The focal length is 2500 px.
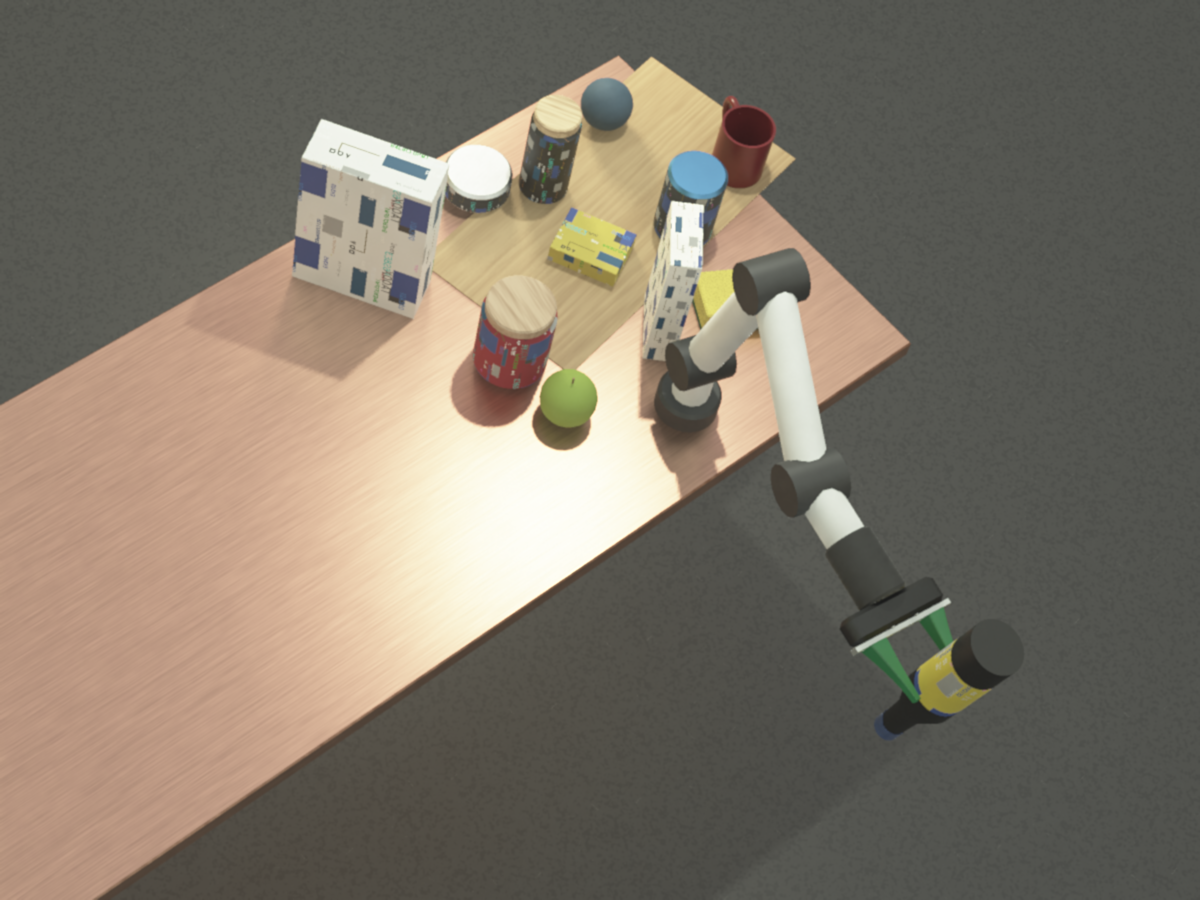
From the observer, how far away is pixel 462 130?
395.7 centimetres

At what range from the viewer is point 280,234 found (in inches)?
149.40

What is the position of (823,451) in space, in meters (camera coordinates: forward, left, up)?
(2.595, -0.232, -0.002)

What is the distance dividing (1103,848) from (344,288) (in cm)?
133.6

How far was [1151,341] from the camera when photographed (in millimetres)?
3942

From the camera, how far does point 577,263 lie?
302.3cm

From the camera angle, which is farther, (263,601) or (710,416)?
(710,416)

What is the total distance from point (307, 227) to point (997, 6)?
5.911 ft

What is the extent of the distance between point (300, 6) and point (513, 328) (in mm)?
1395

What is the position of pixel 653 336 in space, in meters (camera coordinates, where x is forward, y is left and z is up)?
(2.943, -0.063, 0.134)

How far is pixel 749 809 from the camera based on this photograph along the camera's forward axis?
3.400m

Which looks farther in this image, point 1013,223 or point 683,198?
point 1013,223

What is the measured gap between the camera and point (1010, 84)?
13.749 ft

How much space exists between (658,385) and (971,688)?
24.68 inches

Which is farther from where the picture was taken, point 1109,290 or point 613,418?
point 1109,290

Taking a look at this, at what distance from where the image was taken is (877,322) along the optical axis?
3.068 meters

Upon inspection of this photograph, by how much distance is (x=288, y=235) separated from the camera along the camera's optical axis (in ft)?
12.454
